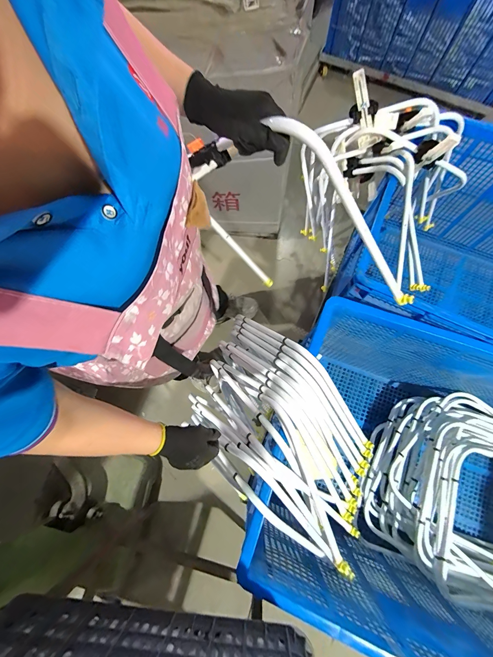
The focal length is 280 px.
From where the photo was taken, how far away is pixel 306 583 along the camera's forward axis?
0.638 metres

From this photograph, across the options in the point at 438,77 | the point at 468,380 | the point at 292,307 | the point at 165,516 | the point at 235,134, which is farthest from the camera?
the point at 438,77

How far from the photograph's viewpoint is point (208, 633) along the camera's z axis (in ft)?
1.686

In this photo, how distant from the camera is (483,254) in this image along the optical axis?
1311 mm

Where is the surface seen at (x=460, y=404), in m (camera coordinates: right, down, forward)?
(0.787, 0.280, 1.023)

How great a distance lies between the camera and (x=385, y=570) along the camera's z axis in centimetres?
90.1

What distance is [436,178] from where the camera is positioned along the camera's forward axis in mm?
978

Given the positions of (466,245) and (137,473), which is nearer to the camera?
(137,473)

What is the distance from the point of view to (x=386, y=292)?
73.7 cm

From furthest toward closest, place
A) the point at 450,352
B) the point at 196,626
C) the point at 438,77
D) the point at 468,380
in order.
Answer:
the point at 438,77 > the point at 468,380 > the point at 450,352 > the point at 196,626

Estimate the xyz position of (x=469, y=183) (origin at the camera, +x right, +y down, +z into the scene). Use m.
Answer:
(0.846, -0.550, 1.056)

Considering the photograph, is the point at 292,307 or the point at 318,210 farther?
the point at 292,307

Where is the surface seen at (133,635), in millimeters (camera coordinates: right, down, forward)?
(-198, 538, 488)

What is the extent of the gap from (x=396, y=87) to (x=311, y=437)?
2.139m

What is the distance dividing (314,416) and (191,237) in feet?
1.708

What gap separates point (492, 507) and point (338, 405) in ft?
3.014

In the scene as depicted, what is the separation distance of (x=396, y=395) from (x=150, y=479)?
1137 millimetres

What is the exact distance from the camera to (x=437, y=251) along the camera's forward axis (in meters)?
1.397

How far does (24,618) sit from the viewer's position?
0.515m

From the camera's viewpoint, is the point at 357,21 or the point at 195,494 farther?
the point at 357,21

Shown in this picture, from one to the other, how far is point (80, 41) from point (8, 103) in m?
0.050

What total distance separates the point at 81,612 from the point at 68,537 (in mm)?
579

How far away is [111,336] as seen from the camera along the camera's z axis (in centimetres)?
21.6
